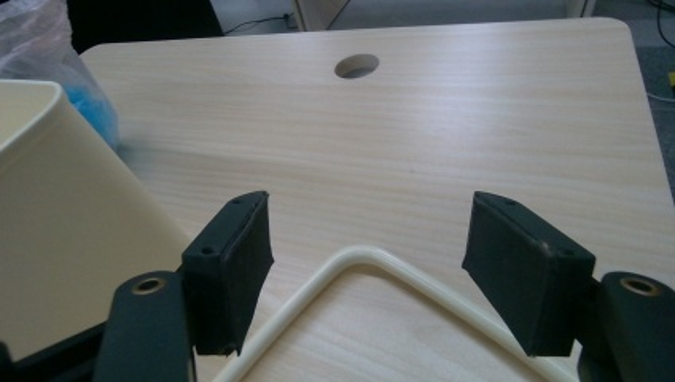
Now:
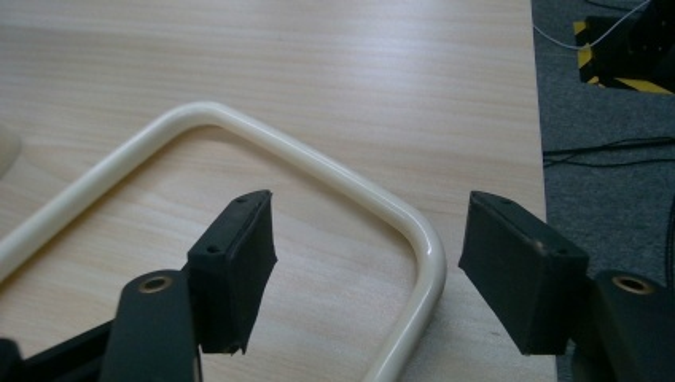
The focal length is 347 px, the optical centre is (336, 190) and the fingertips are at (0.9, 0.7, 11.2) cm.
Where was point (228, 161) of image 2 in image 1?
[378, 295]
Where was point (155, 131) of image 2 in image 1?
[327, 269]
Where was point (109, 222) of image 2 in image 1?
[291, 350]
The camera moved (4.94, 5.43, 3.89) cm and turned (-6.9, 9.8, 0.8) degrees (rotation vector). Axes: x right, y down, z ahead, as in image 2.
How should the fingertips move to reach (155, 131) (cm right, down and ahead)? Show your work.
Same point in image 1: (327, 269)
Lens distortion: small
Without the rotation = (327, 269) rotated by (6.9, -9.8, -0.8) degrees = (268, 228)
Shift in x = 268 − 155 = 113 px
Pixels from centre = 268 − 336 = -68 px
Depth = (focal length × move right − pixels from centre × move ahead) / shift = (347 × 4.94 − (-68) × 3.89) / 113 = (1714.18 − (-264.52)) / 113 = 1978.7 / 113 = 17.5 cm
Right of the camera = (x − centre x) × depth / focal length = (155 − 336) × 17.5 / 347 = -9.1 cm
Down from the camera = (y − centre y) × depth / focal length = (131 − 190) × 17.5 / 347 = -3.0 cm
Offset = (right, down, depth) − fingertips = (-9.1, -3.0, 17.5) − (0.9, 0.7, 11.2) = (-10.0, -3.7, 6.3) cm
Between the fingers? no
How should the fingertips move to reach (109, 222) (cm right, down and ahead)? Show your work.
Same point in image 1: (291, 350)
Lens distortion: small
Without the rotation = (291, 350) rotated by (6.9, -9.8, -0.8) degrees = (234, 307)
Shift in x = 234 − 109 = 125 px
Pixels from centre = 234 − 336 = -102 px
Depth = (focal length × move right − pixels from centre × move ahead) / shift = (347 × 4.94 − (-102) × 3.89) / 125 = (1714.18 − (-396.78)) / 125 = 2110.96 / 125 = 16.9 cm
Right of the camera ≈ -11.2 cm
Down from the camera ≈ 1.5 cm
Offset = (right, down, depth) − fingertips = (-11.2, 1.5, 16.9) − (0.9, 0.7, 11.2) = (-12.1, 0.8, 5.7) cm
Between the fingers? no
